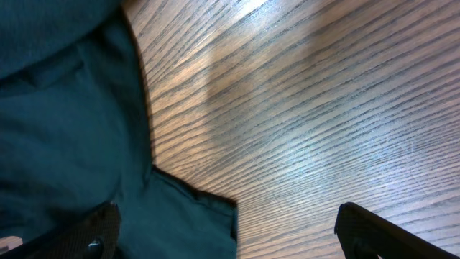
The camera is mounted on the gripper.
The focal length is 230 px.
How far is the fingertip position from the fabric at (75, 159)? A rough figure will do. 0.18m
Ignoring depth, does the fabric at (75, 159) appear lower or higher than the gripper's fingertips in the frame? higher
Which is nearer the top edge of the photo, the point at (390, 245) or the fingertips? the fingertips
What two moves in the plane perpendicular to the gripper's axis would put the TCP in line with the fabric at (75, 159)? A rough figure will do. 0.14m left / 0.04m down
